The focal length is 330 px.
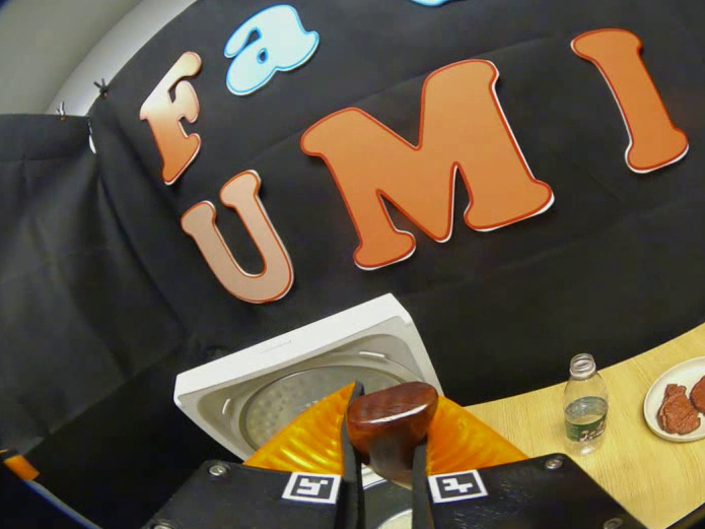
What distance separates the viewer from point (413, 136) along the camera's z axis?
49.0cm

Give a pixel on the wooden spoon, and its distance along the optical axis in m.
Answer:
(393,437), 0.084 m

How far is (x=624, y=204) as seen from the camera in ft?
1.324

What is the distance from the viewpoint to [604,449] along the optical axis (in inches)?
11.92

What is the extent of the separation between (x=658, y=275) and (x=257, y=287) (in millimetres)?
871

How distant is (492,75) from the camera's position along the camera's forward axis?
0.408m

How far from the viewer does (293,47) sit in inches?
19.77

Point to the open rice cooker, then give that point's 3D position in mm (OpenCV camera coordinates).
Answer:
(296, 376), at (-49, 108, 260)

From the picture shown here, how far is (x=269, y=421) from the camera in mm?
272

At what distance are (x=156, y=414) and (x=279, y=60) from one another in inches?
38.46

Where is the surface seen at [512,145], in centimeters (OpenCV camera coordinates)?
(25.5, -21.3, 44.1)

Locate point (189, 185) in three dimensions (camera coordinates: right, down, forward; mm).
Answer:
(-409, -212, 711)

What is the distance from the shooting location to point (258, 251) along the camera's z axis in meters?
0.701

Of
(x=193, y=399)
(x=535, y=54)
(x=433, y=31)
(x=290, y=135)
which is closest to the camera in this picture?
(x=193, y=399)

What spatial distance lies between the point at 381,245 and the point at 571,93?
45.8 centimetres

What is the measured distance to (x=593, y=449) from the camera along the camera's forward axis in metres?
0.305

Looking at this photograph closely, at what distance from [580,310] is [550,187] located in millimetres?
266

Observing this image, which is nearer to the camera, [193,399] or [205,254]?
[193,399]

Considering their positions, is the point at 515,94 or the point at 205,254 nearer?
the point at 515,94
